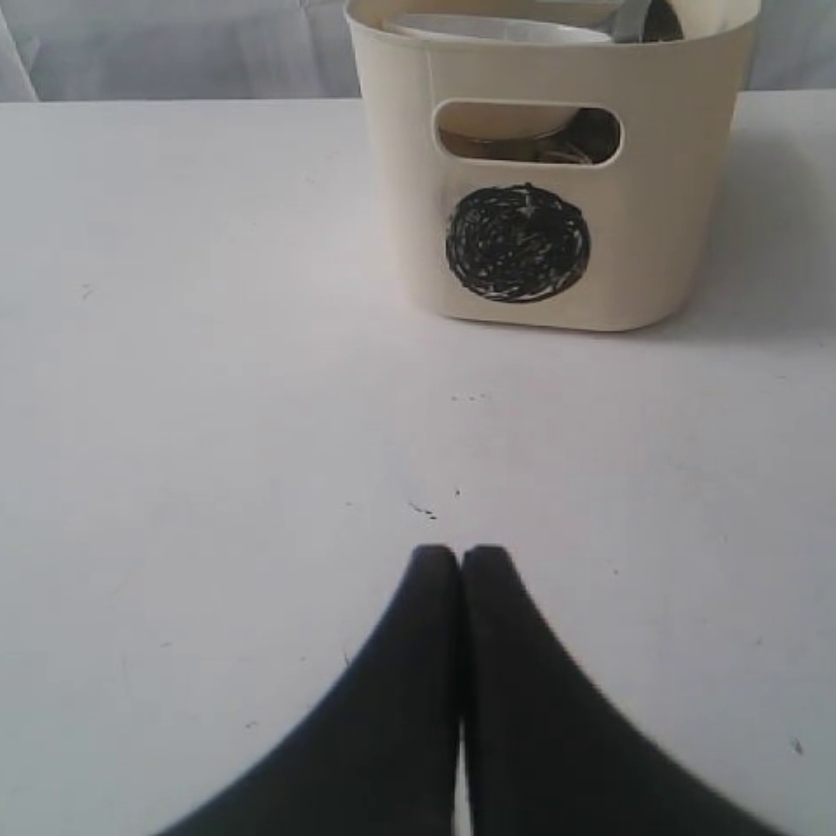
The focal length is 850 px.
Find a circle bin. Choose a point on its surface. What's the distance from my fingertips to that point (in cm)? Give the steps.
Where the fingertips would meet: at (460, 608), depth ~ 12.0 cm
Circle bin: at (593, 248), depth ~ 38.3 cm
Forward = object depth - fingertip depth = 38.3 - 12.0 = 26.3 cm
Right of the fingertips ~ 6.3 cm
Down from the fingertips ~ -9.1 cm
Distance = sqrt(forward**2 + right**2 + down**2) = sqrt(26.3**2 + 6.3**2 + (-9.1)**2) = 28.5 cm
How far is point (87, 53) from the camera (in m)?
0.752
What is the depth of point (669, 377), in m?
0.394
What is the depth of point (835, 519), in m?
0.322
